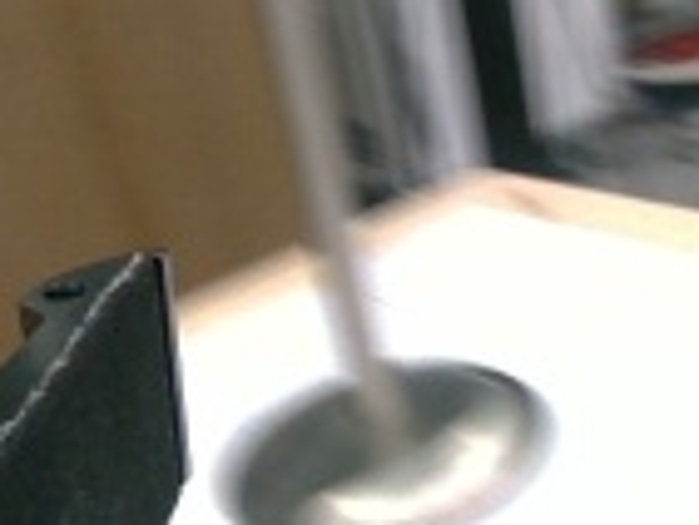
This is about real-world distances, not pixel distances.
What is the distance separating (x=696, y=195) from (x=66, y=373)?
8.144 ft

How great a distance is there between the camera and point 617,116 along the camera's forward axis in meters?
3.015

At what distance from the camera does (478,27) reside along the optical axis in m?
1.439

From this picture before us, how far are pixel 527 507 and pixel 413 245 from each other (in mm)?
312

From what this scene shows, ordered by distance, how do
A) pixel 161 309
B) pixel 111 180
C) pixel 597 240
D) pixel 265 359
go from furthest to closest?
pixel 111 180 > pixel 597 240 > pixel 265 359 > pixel 161 309

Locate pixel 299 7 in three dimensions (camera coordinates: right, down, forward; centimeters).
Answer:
(-1.8, -9.8, 41.8)

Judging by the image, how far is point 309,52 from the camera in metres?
0.423

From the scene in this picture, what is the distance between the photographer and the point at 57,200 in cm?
181.2

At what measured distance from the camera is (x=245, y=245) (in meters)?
2.023

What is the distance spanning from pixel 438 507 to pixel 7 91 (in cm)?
146.6

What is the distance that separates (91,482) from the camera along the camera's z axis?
0.288ft

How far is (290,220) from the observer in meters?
2.067

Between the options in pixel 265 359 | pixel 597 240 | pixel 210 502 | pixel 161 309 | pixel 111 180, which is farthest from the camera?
pixel 111 180

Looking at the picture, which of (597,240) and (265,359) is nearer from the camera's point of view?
(265,359)

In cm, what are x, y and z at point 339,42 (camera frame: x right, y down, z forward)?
(-1.4, -46.8, 230.6)

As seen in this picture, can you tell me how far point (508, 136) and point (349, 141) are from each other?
0.934 metres

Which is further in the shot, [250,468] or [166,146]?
[166,146]

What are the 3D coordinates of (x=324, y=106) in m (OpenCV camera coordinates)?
(-0.008, -0.061, 0.429)

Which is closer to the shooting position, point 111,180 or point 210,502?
point 210,502

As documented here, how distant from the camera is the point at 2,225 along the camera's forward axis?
177.0 centimetres

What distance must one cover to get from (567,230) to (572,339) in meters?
0.148

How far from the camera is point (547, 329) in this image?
56.0 centimetres

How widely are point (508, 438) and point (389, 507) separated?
2.47 inches
